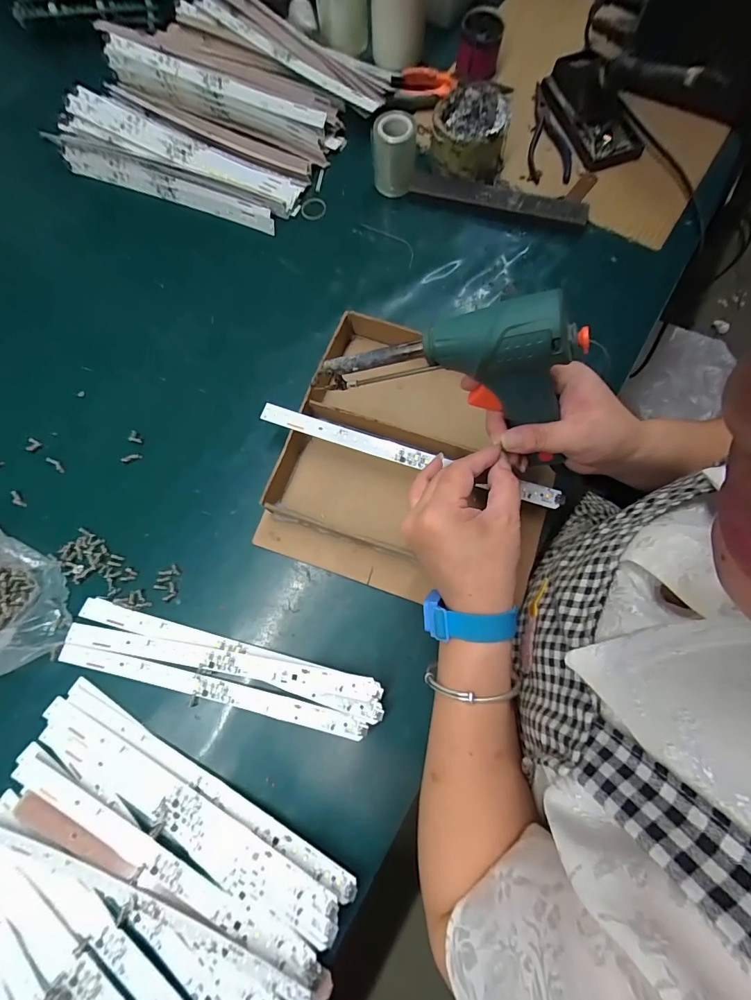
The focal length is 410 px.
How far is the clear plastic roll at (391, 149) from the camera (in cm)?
46.9
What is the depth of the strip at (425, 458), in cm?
37.6
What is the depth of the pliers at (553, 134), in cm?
50.3
